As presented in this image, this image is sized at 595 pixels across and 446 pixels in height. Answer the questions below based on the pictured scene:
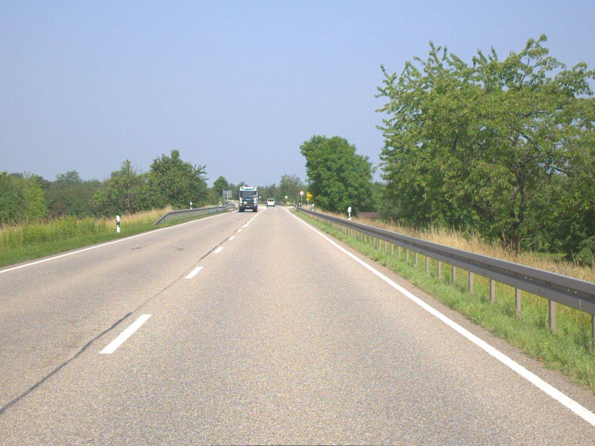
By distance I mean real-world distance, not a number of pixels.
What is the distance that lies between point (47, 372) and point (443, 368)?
361 centimetres

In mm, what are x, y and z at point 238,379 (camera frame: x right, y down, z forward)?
(-505, 1337, 10969)

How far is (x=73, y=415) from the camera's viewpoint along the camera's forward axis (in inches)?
355

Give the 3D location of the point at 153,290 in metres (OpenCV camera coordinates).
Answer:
(-2.40, 1.11, 21.18)

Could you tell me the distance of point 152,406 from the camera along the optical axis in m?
9.49

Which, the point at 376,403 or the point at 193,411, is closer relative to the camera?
the point at 193,411

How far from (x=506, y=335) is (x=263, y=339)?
9.25 ft

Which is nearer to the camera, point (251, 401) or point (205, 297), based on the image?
point (251, 401)

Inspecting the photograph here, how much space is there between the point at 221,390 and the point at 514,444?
296 cm

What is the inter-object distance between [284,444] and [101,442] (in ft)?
3.82

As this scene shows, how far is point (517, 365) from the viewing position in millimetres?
12129

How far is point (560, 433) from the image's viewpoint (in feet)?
28.2

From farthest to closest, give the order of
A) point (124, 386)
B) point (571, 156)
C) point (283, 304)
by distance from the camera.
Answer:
point (571, 156), point (283, 304), point (124, 386)

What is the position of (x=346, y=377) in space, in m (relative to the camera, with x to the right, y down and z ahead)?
(0.42, 1.33, 11.08)

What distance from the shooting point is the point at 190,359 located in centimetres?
1230

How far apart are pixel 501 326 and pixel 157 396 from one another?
6.53 m

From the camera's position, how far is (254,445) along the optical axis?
26.4ft

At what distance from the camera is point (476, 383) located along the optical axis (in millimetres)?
10835

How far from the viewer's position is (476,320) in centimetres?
1661

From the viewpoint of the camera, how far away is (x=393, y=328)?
15.5 meters

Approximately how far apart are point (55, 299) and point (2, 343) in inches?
227

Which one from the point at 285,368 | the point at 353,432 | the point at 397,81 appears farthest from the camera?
the point at 397,81

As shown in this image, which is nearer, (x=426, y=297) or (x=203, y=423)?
(x=203, y=423)
